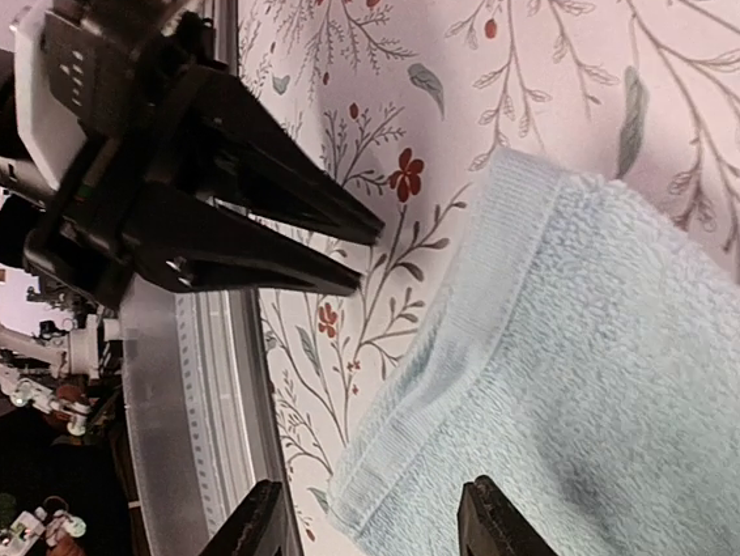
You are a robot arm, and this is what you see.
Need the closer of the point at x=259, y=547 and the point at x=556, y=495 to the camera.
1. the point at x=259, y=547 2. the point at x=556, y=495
1
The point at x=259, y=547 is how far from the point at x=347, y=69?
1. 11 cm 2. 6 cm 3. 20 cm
3
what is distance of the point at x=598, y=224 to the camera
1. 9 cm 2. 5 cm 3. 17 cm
1
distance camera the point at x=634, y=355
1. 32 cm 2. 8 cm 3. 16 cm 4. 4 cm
2
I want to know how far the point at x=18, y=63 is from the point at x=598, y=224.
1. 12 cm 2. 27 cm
1
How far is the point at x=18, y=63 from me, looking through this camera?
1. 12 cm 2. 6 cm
2
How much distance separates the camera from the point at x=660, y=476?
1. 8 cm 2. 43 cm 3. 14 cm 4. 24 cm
1
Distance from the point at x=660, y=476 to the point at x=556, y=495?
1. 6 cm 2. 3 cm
2
